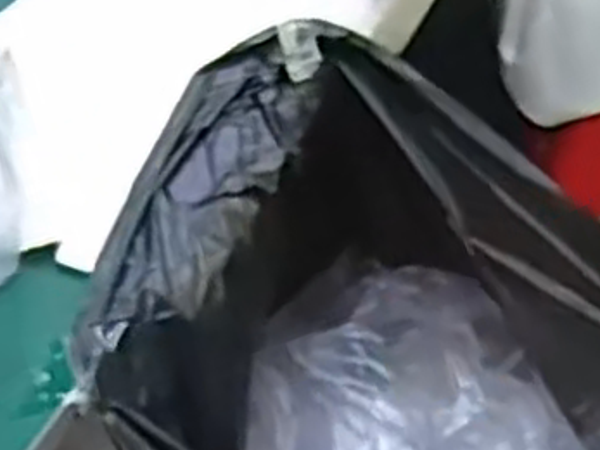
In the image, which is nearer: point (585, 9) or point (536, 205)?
point (536, 205)

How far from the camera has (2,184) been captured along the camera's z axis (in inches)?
22.53

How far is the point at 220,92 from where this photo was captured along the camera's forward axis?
728 millimetres

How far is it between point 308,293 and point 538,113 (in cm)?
42.5

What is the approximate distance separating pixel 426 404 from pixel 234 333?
0.20 m

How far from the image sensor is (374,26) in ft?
2.79

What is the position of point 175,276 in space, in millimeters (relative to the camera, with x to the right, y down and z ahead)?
(-65, 27, 604)

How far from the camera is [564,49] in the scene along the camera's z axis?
3.936 ft

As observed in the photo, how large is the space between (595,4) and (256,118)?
23.39 inches

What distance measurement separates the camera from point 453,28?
125.5cm

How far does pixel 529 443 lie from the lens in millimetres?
768

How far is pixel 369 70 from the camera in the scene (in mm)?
783

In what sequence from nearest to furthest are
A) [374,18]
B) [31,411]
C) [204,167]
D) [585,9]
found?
1. [31,411]
2. [204,167]
3. [374,18]
4. [585,9]

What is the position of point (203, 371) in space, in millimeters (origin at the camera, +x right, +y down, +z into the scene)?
(-50, 76, 603)

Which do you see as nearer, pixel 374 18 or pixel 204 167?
pixel 204 167

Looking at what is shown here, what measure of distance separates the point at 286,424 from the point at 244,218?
0.16 metres

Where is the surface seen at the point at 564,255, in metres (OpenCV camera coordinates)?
(0.180, 0.021, 0.775)

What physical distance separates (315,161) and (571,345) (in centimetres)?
27.8

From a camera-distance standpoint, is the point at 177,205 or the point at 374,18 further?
the point at 374,18

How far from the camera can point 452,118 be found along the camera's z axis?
77.9 cm

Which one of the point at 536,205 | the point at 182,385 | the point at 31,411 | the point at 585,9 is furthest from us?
the point at 585,9

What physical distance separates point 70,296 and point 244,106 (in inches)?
7.45

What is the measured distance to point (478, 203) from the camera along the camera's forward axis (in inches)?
30.70
